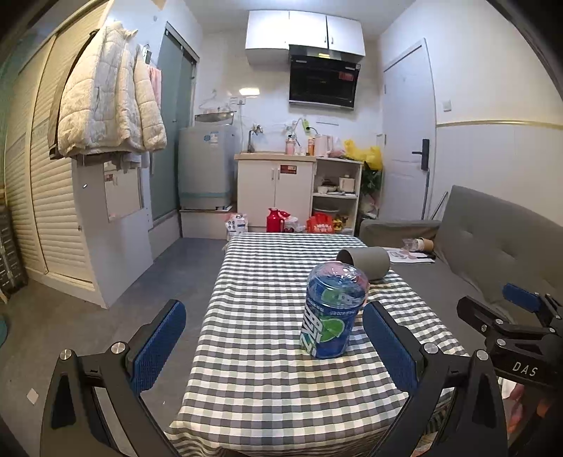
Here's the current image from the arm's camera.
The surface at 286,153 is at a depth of 2.0 m.
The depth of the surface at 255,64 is 1.9 m.
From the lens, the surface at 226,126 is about 1.8 m away.
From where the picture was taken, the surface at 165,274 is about 1.4 m away.
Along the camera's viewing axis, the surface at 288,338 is 0.3 m out.
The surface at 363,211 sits 2.3 m from the camera.
